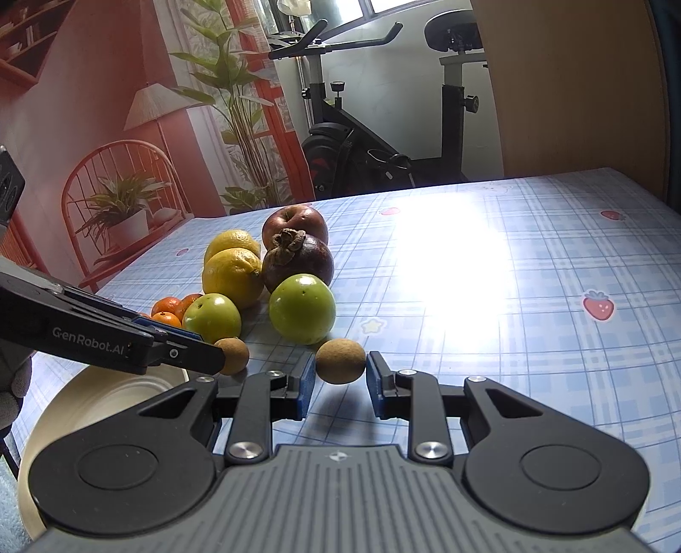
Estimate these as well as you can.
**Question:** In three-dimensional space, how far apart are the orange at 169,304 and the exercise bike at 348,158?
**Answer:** 101.8 centimeters

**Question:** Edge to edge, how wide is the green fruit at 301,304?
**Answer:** 4.5 centimeters

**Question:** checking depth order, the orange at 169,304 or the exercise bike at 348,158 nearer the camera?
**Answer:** The orange

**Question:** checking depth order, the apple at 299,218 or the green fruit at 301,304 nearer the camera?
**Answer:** The green fruit

